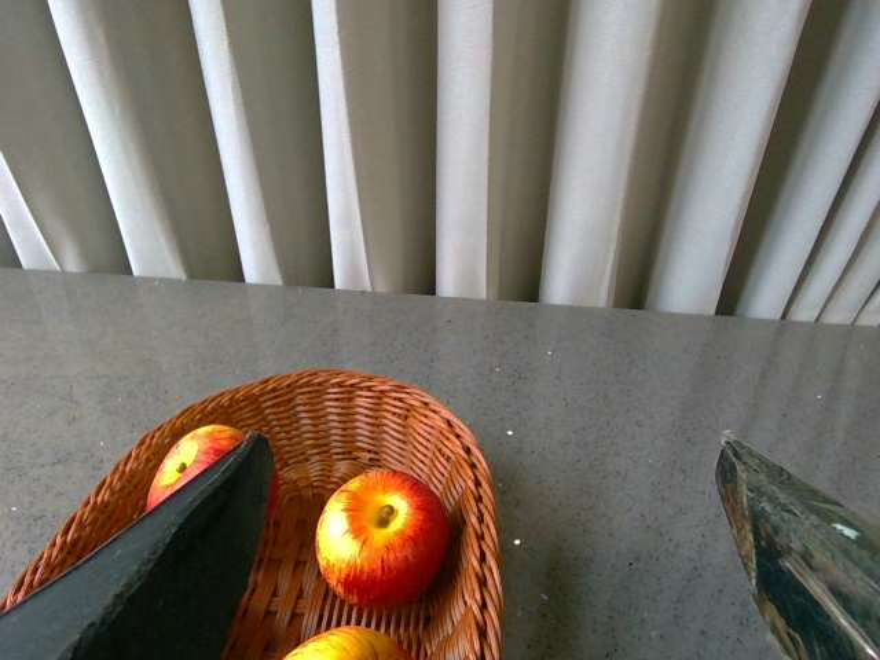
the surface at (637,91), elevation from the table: 24.5 centimetres
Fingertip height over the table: 24.5 centimetres
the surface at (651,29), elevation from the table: 29.8 centimetres
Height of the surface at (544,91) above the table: 23.9 centimetres
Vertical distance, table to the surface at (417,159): 16.5 centimetres
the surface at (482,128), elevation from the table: 20.9 centimetres
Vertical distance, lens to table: 31.6 centimetres
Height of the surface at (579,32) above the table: 29.3 centimetres
